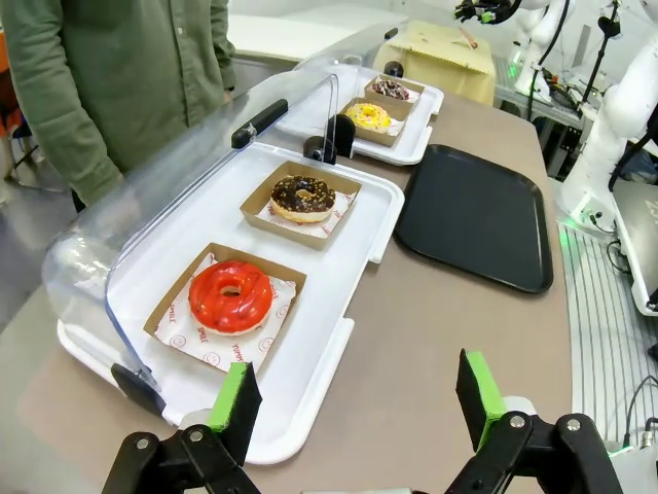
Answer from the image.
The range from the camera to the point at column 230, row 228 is 0.50 m.
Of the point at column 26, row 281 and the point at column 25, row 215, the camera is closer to the point at column 26, row 281.
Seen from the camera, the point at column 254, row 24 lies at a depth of 1.36 m.
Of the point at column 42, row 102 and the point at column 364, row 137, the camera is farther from the point at column 364, row 137.
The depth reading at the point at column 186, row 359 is 0.36 m.
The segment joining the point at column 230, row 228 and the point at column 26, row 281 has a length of 1.51 m.
